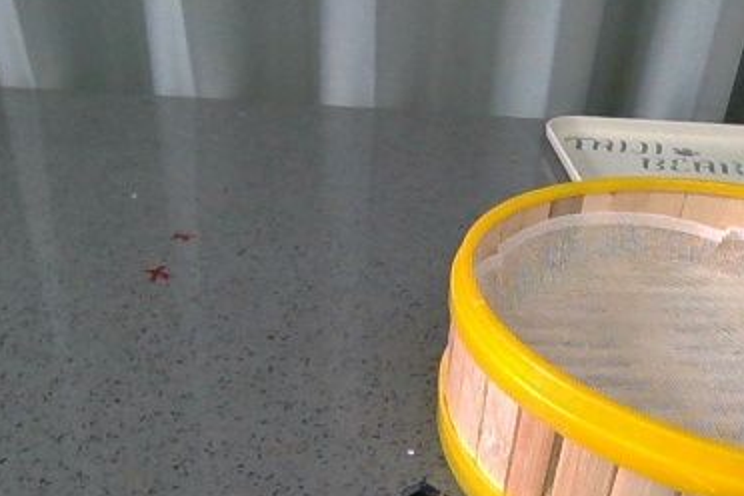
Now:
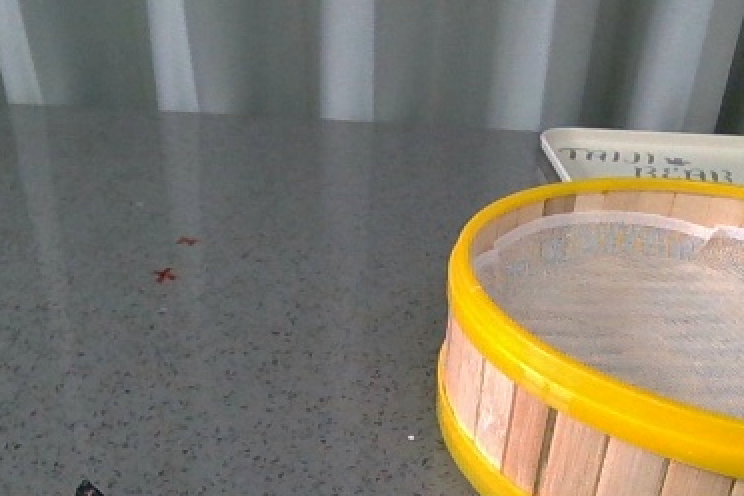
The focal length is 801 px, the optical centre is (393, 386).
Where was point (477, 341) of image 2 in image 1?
[479, 357]
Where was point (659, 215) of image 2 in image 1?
[668, 216]
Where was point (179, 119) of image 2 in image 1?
[175, 104]
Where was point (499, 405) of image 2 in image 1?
[502, 426]
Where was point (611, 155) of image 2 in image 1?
[617, 144]
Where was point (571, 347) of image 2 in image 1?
[576, 358]
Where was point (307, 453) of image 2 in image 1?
[302, 468]
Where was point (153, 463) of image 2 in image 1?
[142, 479]
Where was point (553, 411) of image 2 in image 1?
[558, 436]
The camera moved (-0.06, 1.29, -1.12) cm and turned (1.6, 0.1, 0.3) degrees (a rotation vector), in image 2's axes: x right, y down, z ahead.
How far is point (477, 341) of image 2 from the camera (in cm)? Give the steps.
Match in image 1: (479, 357)
Lens distortion: small
With the camera's turn undone = (479, 357) rotated by (-1.6, -0.1, -0.3) degrees = (477, 379)
Disparity in y = 379 − 341 = 38 px
Pixels from centre = 379 − 386 = -7 px
Depth = (focal length × move down − pixels from centre × move ahead) ÷ disparity = (801 × 1.29 − (-7) × (-1.12)) ÷ 38 = (1033.29 − 7.84) ÷ 38 = 1025.45 ÷ 38 = 27.0 cm
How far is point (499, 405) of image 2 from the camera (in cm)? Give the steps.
Match in image 1: (502, 426)
Lens distortion: small
With the camera's turn undone = (502, 426) rotated by (-1.6, -0.1, -0.3) degrees = (501, 448)
Disparity in y = 448 − 405 = 43 px
Pixels from centre = 448 − 386 = 62 px
Depth = (focal length × move down − pixels from centre × move ahead) ÷ disparity = (801 × 1.29 − 62 × (-1.12)) ÷ 43 = (1033.29 − (-69.44)) ÷ 43 = 1102.73 ÷ 43 = 25.6 cm
